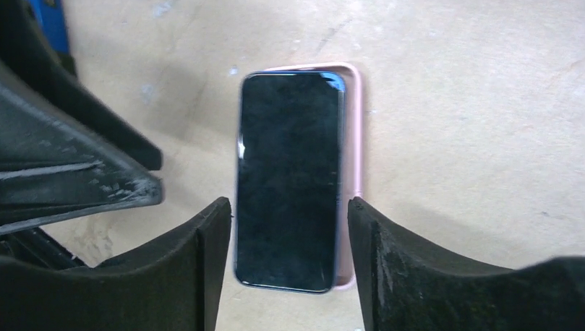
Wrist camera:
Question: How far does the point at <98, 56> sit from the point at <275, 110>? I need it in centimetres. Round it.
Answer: 19 centimetres

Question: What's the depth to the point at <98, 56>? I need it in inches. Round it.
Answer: 11 inches

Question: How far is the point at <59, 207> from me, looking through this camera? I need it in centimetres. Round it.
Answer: 14 centimetres

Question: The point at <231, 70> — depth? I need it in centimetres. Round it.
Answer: 24 centimetres

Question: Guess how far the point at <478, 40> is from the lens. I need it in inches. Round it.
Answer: 7 inches

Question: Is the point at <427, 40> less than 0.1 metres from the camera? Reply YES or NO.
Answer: NO

